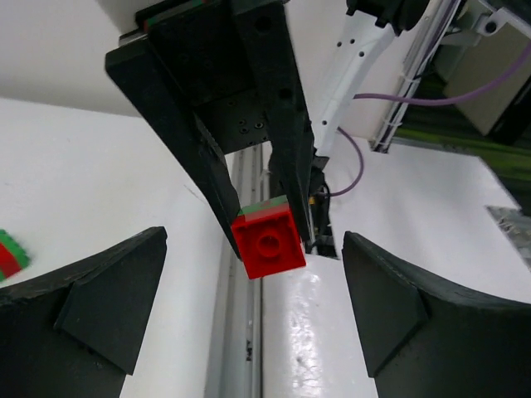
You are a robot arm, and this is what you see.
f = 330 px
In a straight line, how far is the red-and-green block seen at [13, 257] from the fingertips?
roughly 419 mm

